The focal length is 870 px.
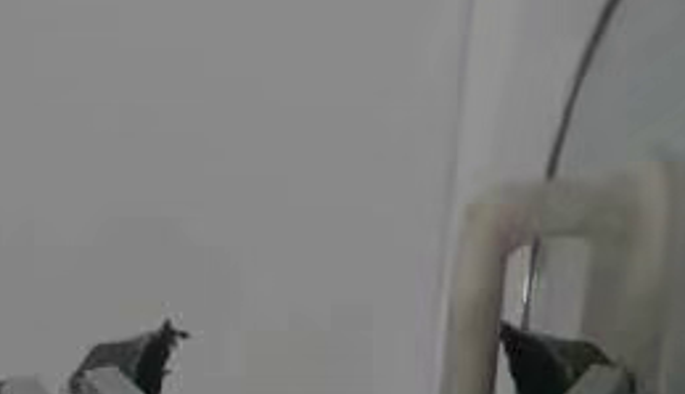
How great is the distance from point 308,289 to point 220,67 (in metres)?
0.14

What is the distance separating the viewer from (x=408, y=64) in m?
0.52

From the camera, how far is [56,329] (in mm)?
505

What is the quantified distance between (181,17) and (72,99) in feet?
0.26

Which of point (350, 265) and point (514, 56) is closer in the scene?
point (514, 56)

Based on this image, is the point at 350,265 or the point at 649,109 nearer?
the point at 649,109

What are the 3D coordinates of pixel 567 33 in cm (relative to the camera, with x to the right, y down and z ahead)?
(8.7, -6.4, 34.1)

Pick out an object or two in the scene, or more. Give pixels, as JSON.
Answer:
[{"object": "handle", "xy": [485, 289]}]

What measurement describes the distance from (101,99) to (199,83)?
0.188ft

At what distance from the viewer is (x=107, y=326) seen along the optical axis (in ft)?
1.67

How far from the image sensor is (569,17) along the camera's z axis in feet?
1.11

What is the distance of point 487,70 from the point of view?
18.34 inches

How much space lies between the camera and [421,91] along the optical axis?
523 millimetres

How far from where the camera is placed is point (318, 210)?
519 millimetres

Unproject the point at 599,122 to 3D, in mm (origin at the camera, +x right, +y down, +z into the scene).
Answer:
(86, -25, 299)

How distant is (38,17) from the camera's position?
0.48m

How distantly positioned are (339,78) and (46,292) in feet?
0.70

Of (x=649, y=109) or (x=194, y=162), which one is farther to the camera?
(x=194, y=162)
